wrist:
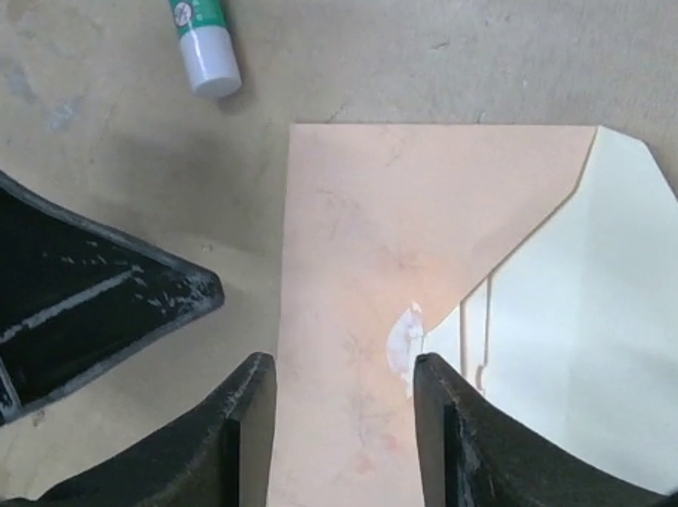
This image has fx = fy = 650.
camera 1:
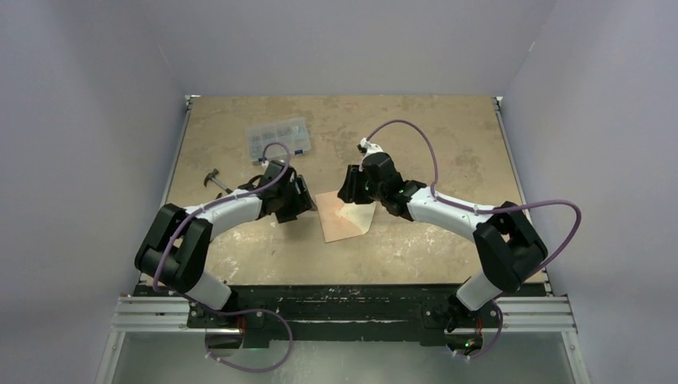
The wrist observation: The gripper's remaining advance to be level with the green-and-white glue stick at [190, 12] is 0.167 metres.
